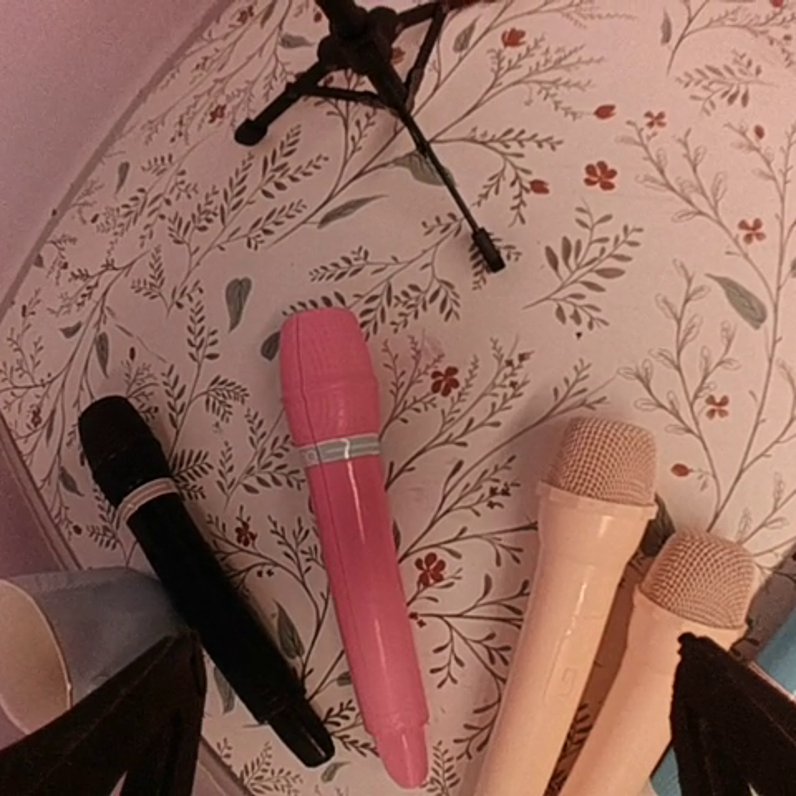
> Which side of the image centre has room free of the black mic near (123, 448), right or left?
Right
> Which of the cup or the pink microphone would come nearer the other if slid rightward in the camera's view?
The cup
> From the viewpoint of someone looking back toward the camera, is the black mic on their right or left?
Right
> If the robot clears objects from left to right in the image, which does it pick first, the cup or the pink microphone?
The cup
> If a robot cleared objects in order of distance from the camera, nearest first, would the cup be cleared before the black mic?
Yes
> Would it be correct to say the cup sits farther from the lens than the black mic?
No
